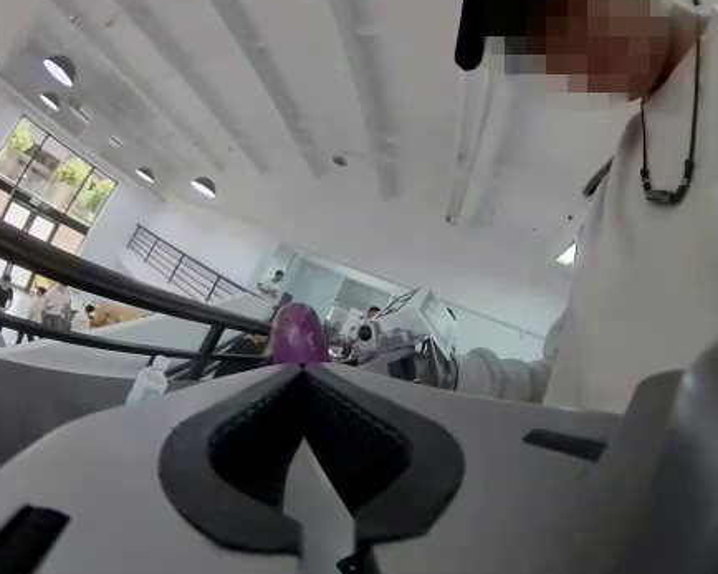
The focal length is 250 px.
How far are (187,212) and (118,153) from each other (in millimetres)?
2391

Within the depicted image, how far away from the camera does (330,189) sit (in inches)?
176.43

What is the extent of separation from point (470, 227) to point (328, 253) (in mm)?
2355

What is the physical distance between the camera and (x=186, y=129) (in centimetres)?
344.4

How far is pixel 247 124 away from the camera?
3393mm

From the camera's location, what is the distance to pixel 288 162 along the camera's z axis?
413.5 cm

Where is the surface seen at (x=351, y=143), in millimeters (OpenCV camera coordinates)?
(-44, -2049, 3220)

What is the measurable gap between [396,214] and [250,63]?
3.134m

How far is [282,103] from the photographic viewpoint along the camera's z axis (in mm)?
2739

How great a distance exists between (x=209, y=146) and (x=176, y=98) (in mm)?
1301

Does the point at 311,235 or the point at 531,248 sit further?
the point at 311,235

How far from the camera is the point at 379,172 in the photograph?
3.479m

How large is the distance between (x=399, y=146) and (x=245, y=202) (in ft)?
11.803

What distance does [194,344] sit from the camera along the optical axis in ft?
7.656

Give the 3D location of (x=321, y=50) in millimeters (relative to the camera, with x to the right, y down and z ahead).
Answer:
(-275, -2467, 1900)

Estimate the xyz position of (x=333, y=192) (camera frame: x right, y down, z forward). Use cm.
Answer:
(-44.7, -176.5, 444.9)

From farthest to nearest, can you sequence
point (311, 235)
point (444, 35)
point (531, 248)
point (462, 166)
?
point (311, 235) → point (531, 248) → point (462, 166) → point (444, 35)

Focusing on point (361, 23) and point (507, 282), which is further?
point (507, 282)

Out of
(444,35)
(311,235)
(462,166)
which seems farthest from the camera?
(311,235)

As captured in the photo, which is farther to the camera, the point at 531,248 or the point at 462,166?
the point at 531,248

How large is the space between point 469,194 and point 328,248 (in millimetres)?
2384

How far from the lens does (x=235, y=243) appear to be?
462.4cm

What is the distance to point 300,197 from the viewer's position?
15.039 ft
